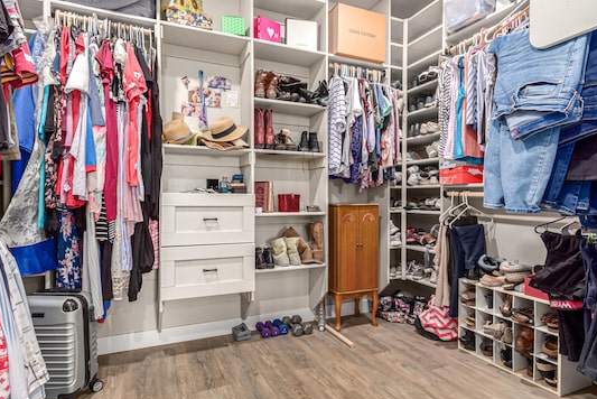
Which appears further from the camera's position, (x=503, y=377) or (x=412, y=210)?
(x=412, y=210)

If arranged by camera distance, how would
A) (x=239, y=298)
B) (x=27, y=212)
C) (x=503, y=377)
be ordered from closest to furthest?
(x=27, y=212), (x=503, y=377), (x=239, y=298)

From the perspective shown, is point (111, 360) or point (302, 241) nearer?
point (111, 360)

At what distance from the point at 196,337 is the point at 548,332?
2239 millimetres

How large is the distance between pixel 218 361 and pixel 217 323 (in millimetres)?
472

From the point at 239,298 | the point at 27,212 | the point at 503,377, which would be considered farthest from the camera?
the point at 239,298

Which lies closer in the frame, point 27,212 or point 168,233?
point 27,212

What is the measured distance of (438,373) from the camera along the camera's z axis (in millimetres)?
2108

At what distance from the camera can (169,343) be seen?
248 cm

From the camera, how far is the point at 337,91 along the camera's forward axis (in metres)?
2.72

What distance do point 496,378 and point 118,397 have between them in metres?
2.14

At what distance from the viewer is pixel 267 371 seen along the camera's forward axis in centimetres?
209

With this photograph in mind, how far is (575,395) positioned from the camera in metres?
1.92

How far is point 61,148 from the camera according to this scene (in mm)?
1767

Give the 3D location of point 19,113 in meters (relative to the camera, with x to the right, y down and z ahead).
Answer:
(-1.46, -0.45, 1.71)

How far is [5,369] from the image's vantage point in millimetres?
1046

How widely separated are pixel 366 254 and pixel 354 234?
205 mm

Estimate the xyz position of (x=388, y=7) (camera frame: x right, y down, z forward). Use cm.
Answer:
(78, -169, 311)

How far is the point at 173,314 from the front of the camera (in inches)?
99.0

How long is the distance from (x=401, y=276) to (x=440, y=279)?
57 cm

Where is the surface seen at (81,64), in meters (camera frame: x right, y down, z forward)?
(-1.19, -0.74, 1.81)

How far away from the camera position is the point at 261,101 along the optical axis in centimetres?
257

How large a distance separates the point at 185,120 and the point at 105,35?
73 cm
